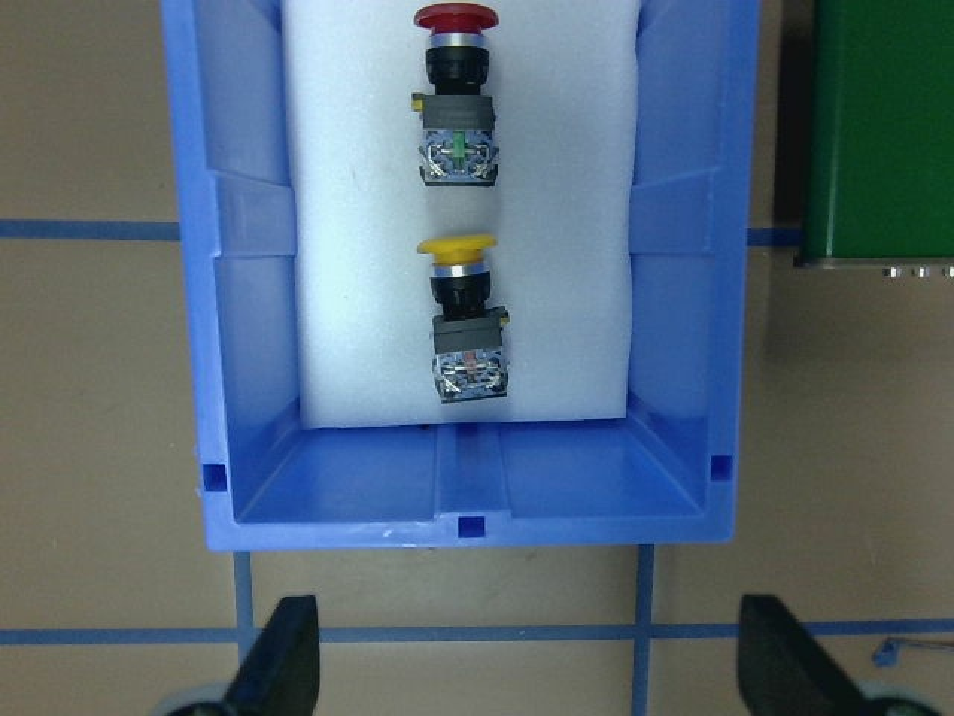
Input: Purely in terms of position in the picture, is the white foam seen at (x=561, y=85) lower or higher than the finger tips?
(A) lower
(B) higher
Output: (B)
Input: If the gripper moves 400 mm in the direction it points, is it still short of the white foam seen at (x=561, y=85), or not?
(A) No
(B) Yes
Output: (A)
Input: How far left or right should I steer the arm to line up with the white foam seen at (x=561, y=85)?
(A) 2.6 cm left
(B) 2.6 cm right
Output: (B)
